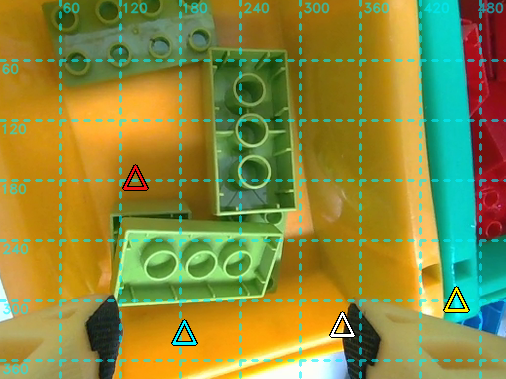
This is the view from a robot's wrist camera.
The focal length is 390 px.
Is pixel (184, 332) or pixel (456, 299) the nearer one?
Of pixel (184, 332) and pixel (456, 299), nearest the camera position is pixel (456, 299).
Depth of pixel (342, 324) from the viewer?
Pixel (342, 324) lies at roughly 163 millimeters from the camera.
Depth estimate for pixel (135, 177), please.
From the viewpoint of this photo, pixel (135, 177) is 167 millimeters away.
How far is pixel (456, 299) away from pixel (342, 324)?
The Euclidean distance from pixel (456, 299) to pixel (342, 324) measures 51 millimeters.
